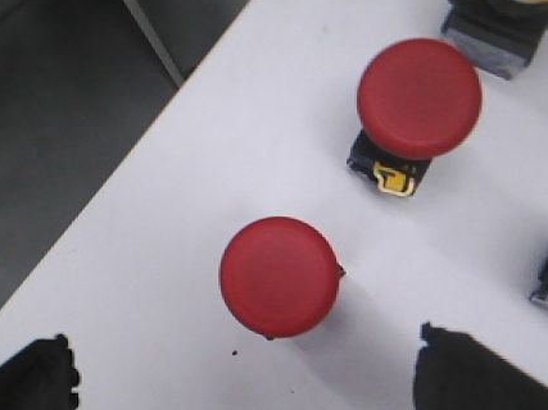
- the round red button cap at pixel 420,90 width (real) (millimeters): 37
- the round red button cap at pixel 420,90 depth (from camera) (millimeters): 197
